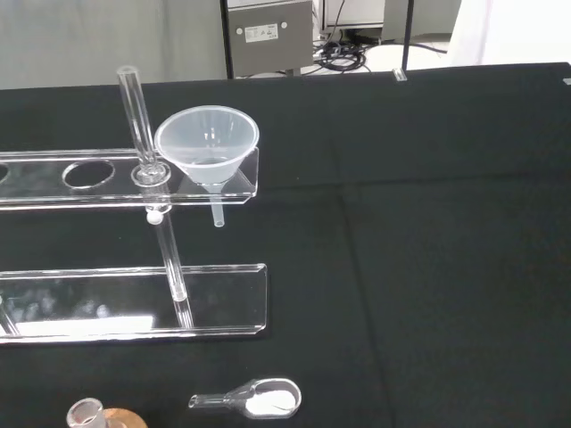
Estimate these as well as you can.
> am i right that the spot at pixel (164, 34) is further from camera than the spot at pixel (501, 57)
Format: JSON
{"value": true}
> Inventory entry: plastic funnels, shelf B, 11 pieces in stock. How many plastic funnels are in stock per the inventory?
11 pieces
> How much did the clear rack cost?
The photo doesn't show what the rack cost, so I can't tell.
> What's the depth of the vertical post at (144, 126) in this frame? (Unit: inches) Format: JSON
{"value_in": 18}
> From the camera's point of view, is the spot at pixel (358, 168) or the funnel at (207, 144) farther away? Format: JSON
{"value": "spot at pixel (358, 168)"}
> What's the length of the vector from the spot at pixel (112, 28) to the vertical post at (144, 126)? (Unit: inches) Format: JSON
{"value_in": 48}
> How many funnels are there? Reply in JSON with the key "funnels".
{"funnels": 1}
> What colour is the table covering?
Black
